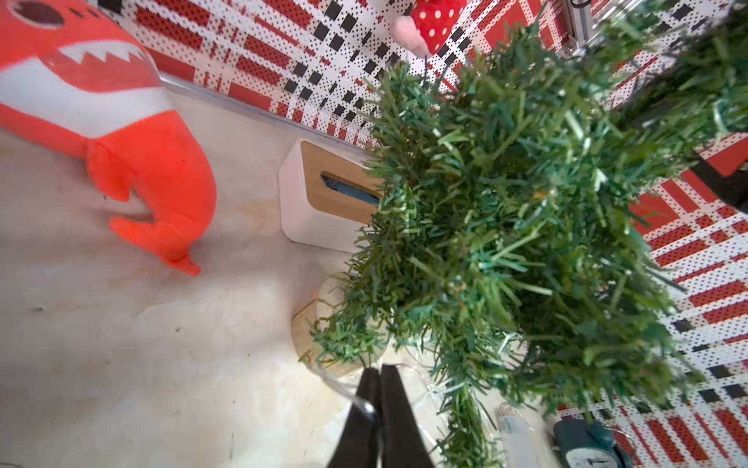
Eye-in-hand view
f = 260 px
fingertip-to-orange shark plush at x=84, y=101 lateral offset	left by 202 mm
measured fingertip distance to the tree at x=468, y=150	86 mm
the orange shark plush at x=84, y=101 along-axis offset from fingertips	136 mm
Image vertical correction to aim the gripper at the orange shark plush at x=84, y=101	up
